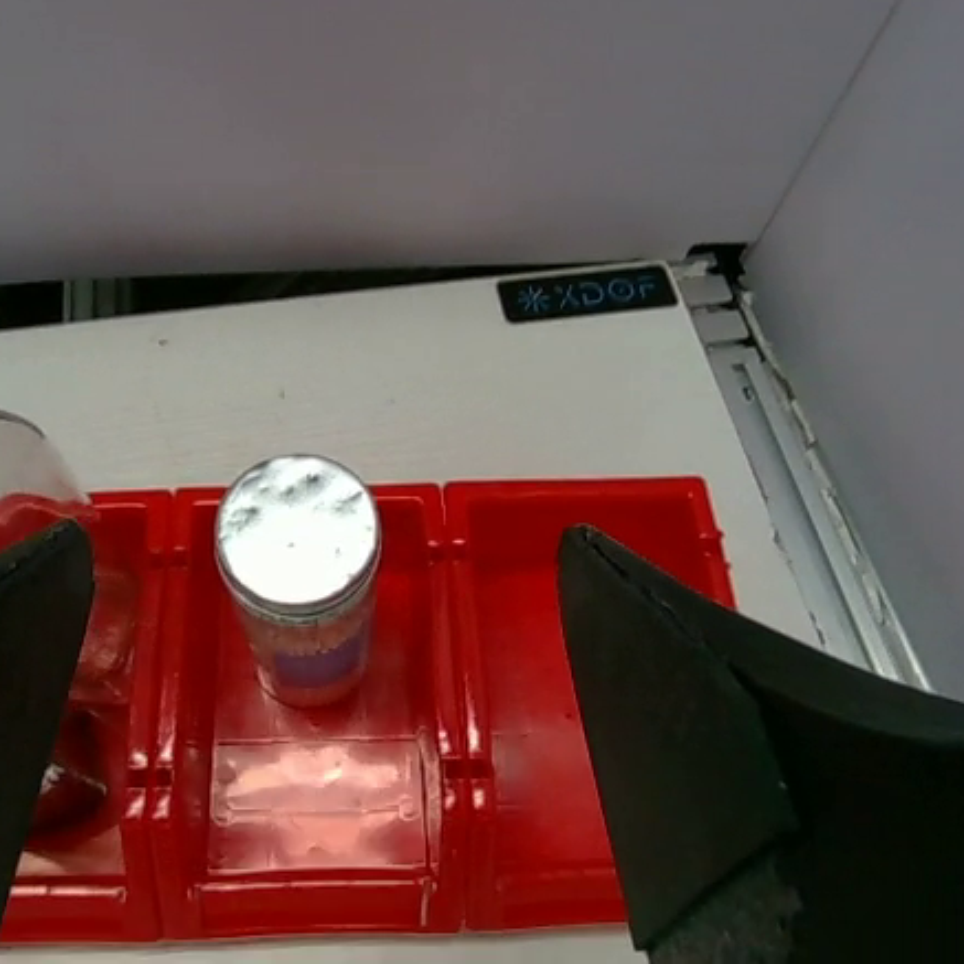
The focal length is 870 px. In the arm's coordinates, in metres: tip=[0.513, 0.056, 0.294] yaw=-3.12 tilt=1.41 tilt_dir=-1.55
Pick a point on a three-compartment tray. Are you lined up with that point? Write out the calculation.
Three-compartment tray: pixel (376, 804)
Spot straight below the gripper: (350, 791)
Offset right in the image ~ 0.012 m
Offset up in the image ~ -0.005 m
Image right, in the arm's axes = (cos(yaw), sin(yaw)) = (cos(-3.12), sin(-3.12)) = (-1.000, -0.022)
Image up, in the arm's axes = (-sin(yaw), cos(yaw)) = (0.022, -1.000)
Move = offset right * image right + offset up * image up = 0.012 * (-1.000, -0.022) + (-0.005) * (0.022, -1.000) = (-0.012, 0.005) m
New position = tip + move = (0.513, 0.056) + (-0.012, 0.005) = (0.501, 0.061) m
Length of the move = sqrt((-0.012)**2 + 0.005**2) = 0.013 m
Lined up (within 0.02 m)? 0.013 < 0.02, so yes
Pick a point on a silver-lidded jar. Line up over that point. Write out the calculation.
Silver-lidded jar: pixel (298, 521)
Spot straight below the gripper: (350, 791)
Offset right in the image ~ -0.017 m
Offset up in the image ~ 0.066 m
Image right, in the arm's axes = (cos(yaw), sin(yaw)) = (cos(-3.12), sin(-3.12)) = (-1.000, -0.022)
Image up, in the arm's axes = (-sin(yaw), cos(yaw)) = (0.022, -1.000)
Move = offset right * image right + offset up * image up = -0.017 * (-1.000, -0.022) + 0.066 * (0.022, -1.000) = (0.018, -0.066) m
New position = tip + move = (0.513, 0.056) + (0.018, -0.066) = (0.531, -0.010) m
Length of the move = sqrt(0.018**2 + (-0.066)**2) = 0.068 m
Lined up already (within 0.02 m)? 0.068 >= 0.02, so no
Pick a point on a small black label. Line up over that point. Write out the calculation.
Small black label: pixel (640, 285)
Spot straight below the gripper: (350, 791)
Offset right in the image ~ 0.180 m
Offset up in the image ~ 0.299 m
Image right, in the arm's axes = (cos(yaw), sin(yaw)) = (cos(-3.12), sin(-3.12)) = (-1.000, -0.022)
Image up, in the arm's axes = (-sin(yaw), cos(yaw)) = (0.022, -1.000)
Move = offset right * image right + offset up * image up = 0.180 * (-1.000, -0.022) + 0.299 * (0.022, -1.000) = (-0.173, -0.303) m
New position = tip + move = (0.513, 0.056) + (-0.173, -0.303) = (0.340, -0.247) m
Length of the move = sqrt((-0.173)**2 + (-0.303)**2) = 0.349 m
Lined up already (within 0.02 m)? 0.349 >= 0.02, so no
